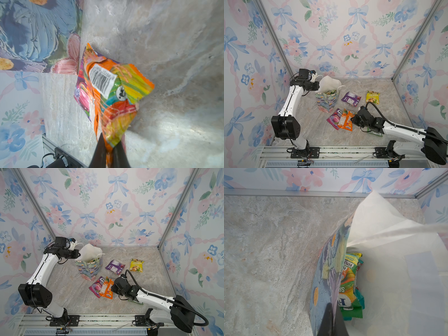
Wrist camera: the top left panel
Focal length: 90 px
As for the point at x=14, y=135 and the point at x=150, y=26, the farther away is the point at x=14, y=135.
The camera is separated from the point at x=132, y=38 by 17 centimetres.
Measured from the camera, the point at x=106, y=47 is 20 centimetres away.
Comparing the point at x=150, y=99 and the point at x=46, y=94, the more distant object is the point at x=46, y=94.
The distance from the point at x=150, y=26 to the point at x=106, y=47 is 9 centimetres.
